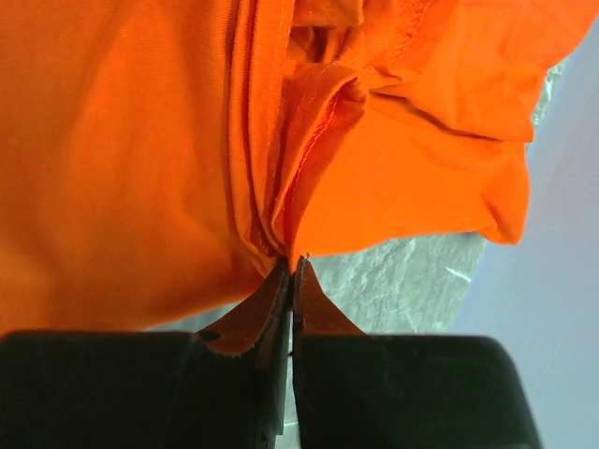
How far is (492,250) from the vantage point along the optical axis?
35.4cm

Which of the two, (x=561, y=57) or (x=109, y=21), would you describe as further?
(x=561, y=57)

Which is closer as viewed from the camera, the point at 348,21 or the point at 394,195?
the point at 348,21

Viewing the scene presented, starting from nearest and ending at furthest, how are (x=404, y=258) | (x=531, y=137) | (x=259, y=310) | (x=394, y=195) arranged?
(x=259, y=310), (x=394, y=195), (x=531, y=137), (x=404, y=258)

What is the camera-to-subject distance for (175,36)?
118 mm

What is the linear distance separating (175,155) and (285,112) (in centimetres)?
4.5

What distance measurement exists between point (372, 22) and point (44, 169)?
123mm

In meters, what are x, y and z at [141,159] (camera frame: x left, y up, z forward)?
(0.058, 0.022, 0.128)

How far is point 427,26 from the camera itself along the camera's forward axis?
16.1 centimetres

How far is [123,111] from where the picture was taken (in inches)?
4.68

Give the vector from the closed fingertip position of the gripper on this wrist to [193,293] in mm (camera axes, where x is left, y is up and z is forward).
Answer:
(43, -12, 8)

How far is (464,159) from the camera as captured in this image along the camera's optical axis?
0.766 ft

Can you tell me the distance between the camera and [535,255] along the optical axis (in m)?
0.33

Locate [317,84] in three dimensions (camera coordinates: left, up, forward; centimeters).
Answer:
(-0.4, 4.9, 13.1)

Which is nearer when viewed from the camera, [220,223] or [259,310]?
[259,310]

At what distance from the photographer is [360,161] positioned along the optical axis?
0.19m

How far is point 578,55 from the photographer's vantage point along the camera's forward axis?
0.982 ft

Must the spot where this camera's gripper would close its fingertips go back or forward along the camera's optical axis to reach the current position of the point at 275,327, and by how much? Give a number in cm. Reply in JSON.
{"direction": "back", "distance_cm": 6.8}

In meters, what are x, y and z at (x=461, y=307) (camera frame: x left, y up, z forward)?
(-0.159, -0.087, 0.376)

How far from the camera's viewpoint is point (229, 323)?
0.274 ft

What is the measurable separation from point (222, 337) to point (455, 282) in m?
0.31

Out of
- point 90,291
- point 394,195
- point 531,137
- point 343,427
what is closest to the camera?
point 343,427

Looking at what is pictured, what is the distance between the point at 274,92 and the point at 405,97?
0.238ft

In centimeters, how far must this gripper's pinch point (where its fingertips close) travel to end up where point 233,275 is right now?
3.1

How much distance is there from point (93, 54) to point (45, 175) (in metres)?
0.04

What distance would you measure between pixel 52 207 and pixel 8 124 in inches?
1.07

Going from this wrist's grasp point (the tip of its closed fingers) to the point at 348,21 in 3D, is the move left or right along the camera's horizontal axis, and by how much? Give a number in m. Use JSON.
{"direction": "right", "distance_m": 0.020}
